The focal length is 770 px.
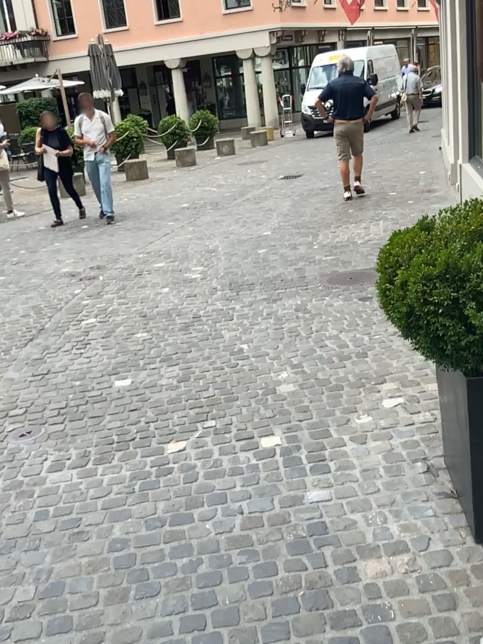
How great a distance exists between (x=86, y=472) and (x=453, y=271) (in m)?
2.01

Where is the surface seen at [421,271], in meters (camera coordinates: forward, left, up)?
(2.40, -0.56, 0.16)

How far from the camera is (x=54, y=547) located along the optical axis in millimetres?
2927

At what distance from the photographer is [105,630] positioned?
2.40 m

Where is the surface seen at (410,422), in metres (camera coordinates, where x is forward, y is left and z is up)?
(3.60, -0.80, -0.47)

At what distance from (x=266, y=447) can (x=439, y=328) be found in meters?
1.40

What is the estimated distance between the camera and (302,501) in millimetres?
3045

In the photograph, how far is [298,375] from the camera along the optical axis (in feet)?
14.4

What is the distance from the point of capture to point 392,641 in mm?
2186

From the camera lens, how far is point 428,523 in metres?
2.76

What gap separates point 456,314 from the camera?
2.35 m

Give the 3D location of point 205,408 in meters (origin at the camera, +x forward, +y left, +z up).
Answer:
(4.12, 0.19, -0.46)

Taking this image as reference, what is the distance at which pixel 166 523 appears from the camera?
3.01 meters

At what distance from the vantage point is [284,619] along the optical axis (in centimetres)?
235
